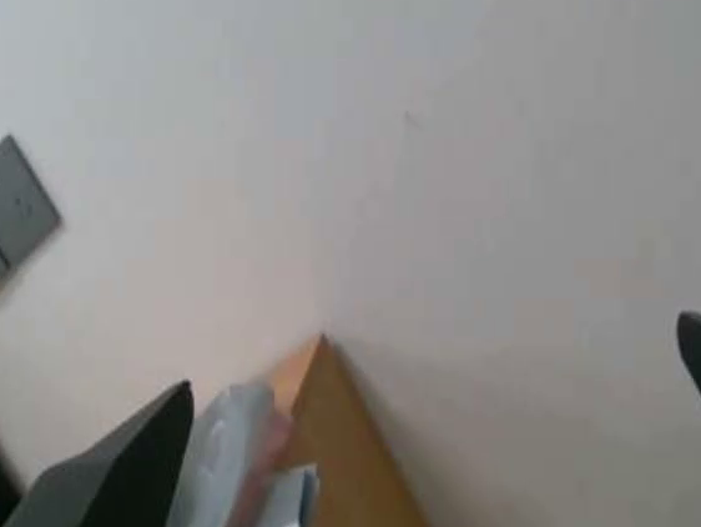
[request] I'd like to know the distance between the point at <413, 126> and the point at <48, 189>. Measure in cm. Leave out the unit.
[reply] 42.0
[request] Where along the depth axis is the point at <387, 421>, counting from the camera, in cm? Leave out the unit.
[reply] 70.0
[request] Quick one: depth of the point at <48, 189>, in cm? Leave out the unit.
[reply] 70.8
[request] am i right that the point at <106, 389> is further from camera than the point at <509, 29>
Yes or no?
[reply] yes
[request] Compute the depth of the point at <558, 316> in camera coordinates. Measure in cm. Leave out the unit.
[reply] 62.6
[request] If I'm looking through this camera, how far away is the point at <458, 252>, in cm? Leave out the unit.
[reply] 63.1
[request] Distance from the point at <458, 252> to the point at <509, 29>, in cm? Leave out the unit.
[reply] 17.6
